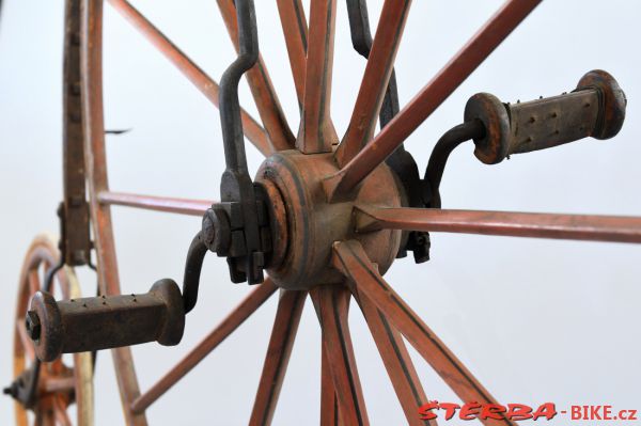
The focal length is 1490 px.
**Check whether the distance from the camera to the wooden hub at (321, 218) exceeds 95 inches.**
No

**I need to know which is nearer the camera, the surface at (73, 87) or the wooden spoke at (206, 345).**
The wooden spoke at (206, 345)

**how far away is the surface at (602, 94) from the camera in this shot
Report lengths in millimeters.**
1113 millimeters

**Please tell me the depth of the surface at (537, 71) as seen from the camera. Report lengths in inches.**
54.9 inches

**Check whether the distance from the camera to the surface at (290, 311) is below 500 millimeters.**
No

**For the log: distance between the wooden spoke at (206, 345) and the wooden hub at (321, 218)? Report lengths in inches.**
9.5 inches

